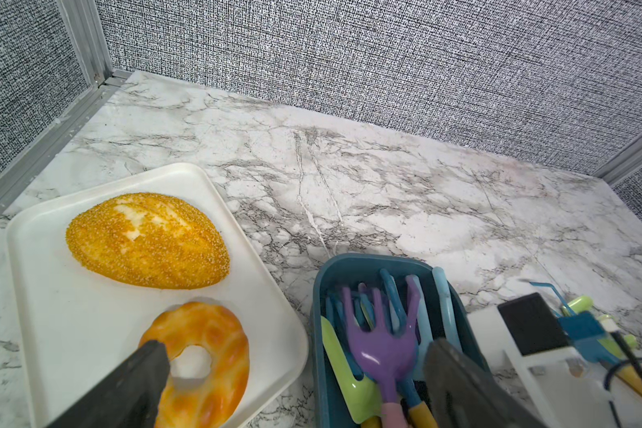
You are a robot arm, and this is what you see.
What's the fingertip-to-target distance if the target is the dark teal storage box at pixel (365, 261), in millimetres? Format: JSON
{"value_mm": 220}
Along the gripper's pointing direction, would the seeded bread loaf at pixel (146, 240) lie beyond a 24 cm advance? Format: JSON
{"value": false}
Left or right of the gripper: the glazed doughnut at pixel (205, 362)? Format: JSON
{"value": "left"}
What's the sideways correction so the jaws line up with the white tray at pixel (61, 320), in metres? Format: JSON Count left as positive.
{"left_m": 0.219}
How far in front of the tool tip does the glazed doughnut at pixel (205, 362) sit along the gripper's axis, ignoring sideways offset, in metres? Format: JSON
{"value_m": 0.103}
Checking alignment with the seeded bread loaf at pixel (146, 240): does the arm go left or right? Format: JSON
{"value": "left"}
